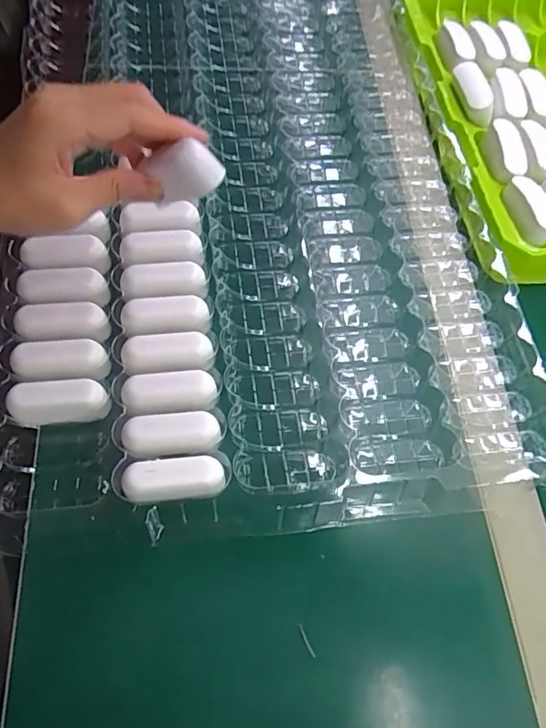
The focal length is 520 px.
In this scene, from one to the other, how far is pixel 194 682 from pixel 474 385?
0.281 m

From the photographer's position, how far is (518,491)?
0.355 meters

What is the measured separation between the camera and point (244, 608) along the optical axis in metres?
0.319

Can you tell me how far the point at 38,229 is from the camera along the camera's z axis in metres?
0.295

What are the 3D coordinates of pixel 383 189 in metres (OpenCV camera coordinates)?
(0.097, -0.153, 0.475)

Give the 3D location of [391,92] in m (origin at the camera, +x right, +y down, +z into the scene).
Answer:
(0.123, -0.281, 0.564)

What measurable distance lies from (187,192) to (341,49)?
0.375 metres

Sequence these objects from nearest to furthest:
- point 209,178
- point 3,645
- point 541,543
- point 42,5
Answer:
point 209,178, point 541,543, point 3,645, point 42,5

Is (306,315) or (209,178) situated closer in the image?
(209,178)

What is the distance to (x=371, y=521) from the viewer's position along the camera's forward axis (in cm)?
34.3

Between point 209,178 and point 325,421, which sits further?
point 325,421

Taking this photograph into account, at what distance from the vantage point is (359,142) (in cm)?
50.2

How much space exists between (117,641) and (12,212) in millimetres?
258

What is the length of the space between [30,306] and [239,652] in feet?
0.890

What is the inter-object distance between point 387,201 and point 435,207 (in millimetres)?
46

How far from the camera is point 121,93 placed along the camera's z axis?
289mm

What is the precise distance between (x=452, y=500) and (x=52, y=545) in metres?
0.261

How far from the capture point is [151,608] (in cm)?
31.4

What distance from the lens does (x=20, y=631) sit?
293mm

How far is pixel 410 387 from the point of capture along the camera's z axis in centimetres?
39.3

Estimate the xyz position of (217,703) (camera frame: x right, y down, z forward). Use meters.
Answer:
(-0.033, 0.201, 0.297)

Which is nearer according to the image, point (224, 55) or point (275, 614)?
point (275, 614)

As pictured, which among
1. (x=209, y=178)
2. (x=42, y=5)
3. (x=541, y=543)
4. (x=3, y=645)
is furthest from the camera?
(x=42, y=5)
